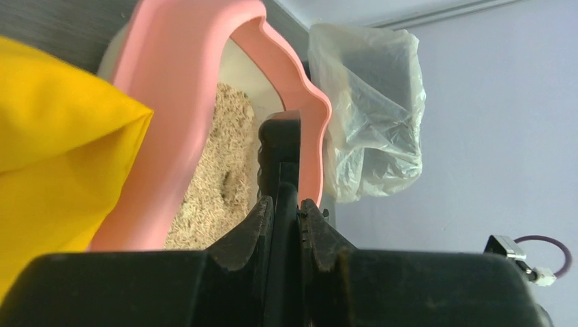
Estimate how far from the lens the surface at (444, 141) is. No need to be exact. 82cm.
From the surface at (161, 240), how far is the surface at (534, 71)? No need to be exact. 92cm.
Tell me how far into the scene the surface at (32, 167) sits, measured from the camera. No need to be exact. 13cm.
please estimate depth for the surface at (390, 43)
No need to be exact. 42cm.
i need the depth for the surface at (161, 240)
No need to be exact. 19cm.
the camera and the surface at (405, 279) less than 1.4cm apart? No.
